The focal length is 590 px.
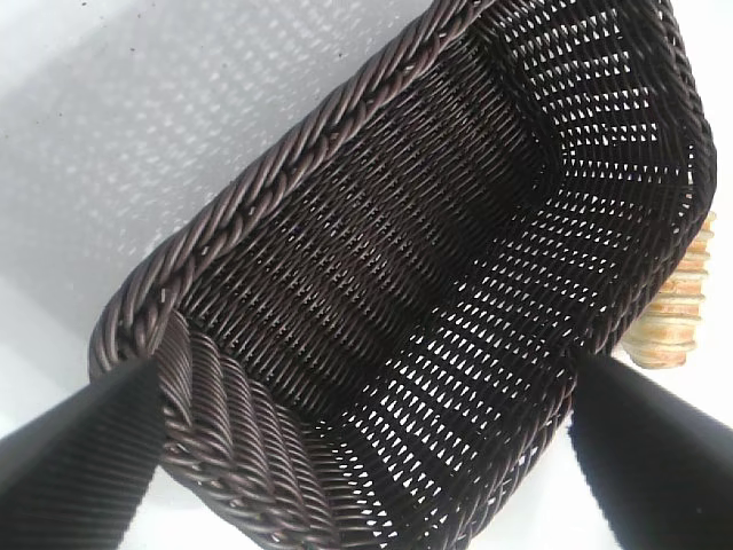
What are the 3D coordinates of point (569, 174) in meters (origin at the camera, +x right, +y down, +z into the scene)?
(0.128, -0.055, 0.387)

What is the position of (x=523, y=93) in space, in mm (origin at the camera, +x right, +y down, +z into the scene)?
(95, -105, 375)

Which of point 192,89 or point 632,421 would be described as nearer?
point 632,421

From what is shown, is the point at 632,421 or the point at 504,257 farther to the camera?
the point at 504,257

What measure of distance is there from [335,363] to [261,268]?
73 millimetres

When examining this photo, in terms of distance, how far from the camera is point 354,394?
0.35 m

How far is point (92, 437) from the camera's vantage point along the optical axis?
0.09 metres

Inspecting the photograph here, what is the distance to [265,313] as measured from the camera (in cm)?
31.7

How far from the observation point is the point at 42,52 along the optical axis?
0.27 meters

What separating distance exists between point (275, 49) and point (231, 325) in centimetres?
15.0

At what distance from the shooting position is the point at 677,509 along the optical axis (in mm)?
89

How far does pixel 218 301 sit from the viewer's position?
30.4 centimetres

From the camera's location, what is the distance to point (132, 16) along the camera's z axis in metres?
0.28

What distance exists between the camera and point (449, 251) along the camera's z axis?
1.230 feet

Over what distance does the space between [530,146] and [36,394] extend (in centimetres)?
31.8

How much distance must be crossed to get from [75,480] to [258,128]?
10.10 inches

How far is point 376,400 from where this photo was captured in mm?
345

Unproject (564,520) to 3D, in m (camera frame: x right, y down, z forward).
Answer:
(0.155, 0.212, 0.485)

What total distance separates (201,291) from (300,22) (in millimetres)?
157

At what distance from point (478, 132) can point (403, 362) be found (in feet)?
0.49

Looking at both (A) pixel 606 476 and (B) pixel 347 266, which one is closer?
(A) pixel 606 476

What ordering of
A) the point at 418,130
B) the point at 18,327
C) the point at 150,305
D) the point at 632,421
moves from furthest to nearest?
1. the point at 418,130
2. the point at 18,327
3. the point at 150,305
4. the point at 632,421

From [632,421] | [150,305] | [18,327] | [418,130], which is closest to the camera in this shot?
[632,421]
